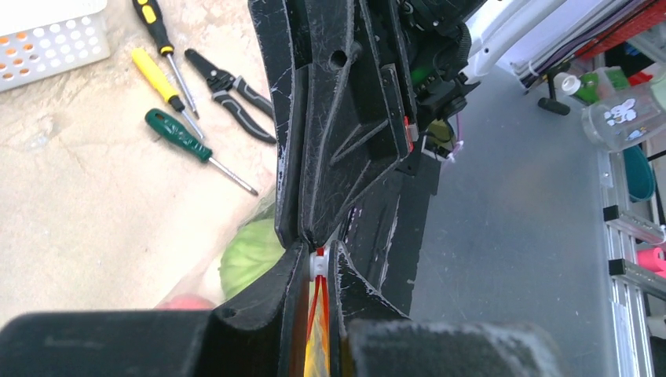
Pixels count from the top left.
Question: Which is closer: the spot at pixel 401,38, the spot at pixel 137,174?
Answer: spot at pixel 401,38

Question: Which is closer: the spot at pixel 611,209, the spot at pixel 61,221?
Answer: spot at pixel 61,221

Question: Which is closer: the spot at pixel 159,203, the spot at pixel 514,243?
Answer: spot at pixel 159,203

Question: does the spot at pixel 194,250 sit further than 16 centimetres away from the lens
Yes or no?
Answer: yes

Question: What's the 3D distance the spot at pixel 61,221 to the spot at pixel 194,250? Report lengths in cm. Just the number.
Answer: 13.4

